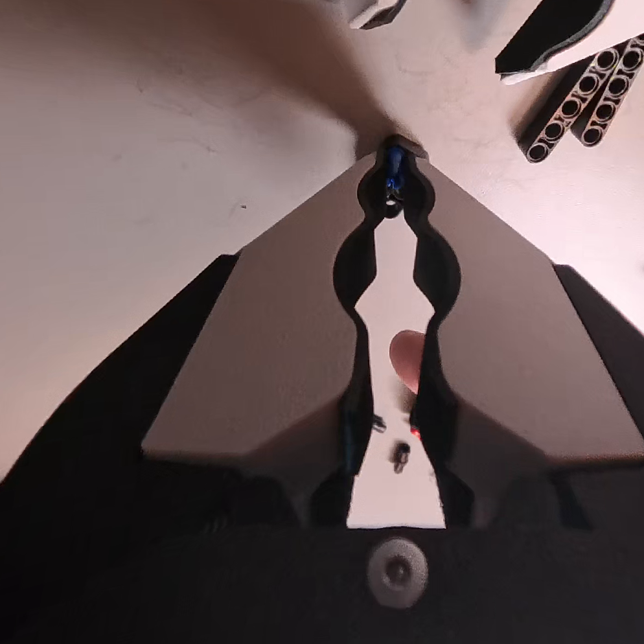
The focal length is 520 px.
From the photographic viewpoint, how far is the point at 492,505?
3.10 inches

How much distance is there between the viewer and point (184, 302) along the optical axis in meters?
0.091

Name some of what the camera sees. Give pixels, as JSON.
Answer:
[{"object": "blue pin", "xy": [393, 170]}]

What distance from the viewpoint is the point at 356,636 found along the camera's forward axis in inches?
2.08

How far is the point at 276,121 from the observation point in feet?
0.482

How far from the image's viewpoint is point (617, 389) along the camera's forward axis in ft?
0.230

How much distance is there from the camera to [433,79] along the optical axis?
0.136 metres

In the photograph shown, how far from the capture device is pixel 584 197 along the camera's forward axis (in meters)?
0.163

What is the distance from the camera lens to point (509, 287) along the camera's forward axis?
86 millimetres

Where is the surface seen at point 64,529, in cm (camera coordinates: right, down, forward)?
(-2.7, 2.0, 6.8)
